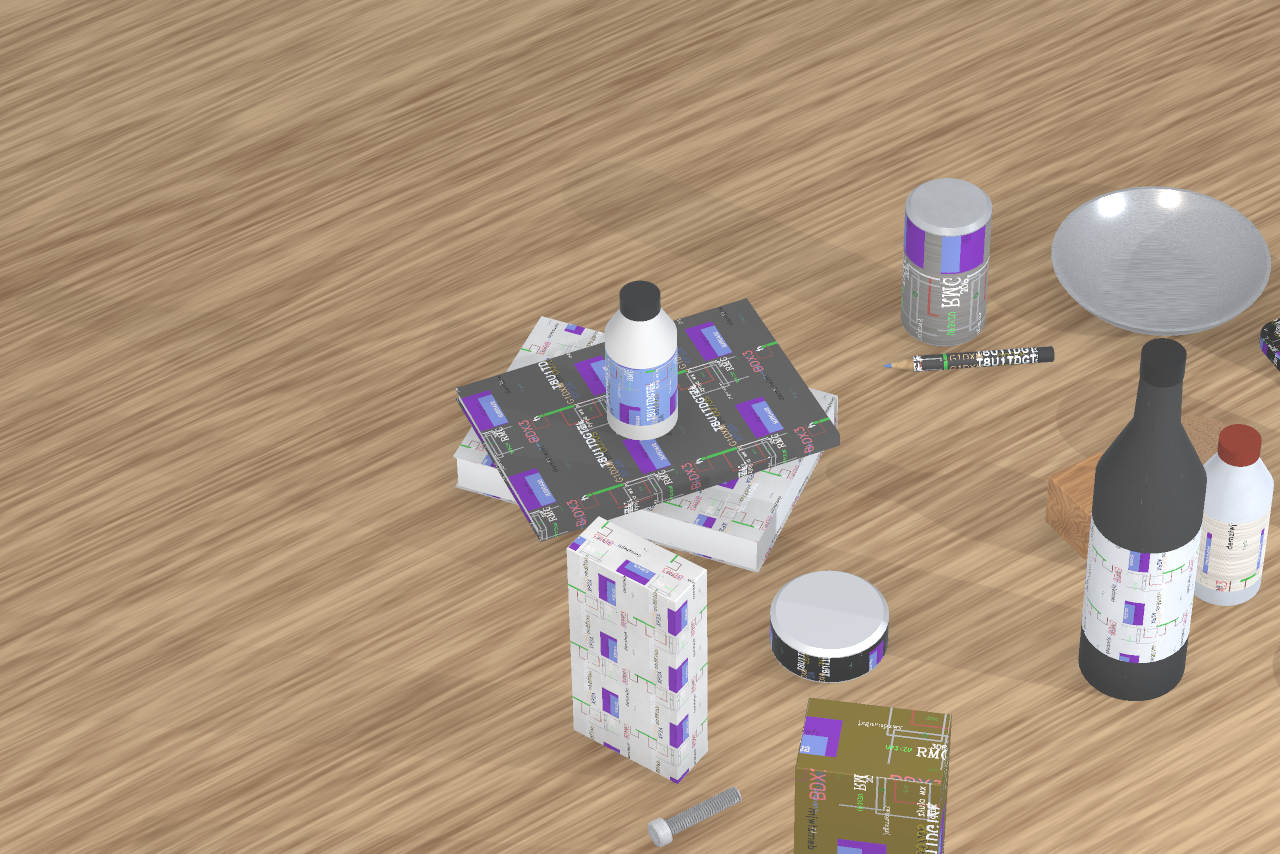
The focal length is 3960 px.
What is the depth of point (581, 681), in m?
2.75
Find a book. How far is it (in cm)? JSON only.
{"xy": [620, 475], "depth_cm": 290.7}
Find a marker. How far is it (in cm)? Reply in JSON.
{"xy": [976, 359], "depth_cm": 304.1}
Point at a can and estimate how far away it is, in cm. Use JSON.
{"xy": [945, 261], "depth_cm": 300.0}
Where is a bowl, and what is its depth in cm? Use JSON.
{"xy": [1161, 260], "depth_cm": 312.9}
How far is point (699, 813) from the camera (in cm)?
271.4
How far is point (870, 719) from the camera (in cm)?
256.1
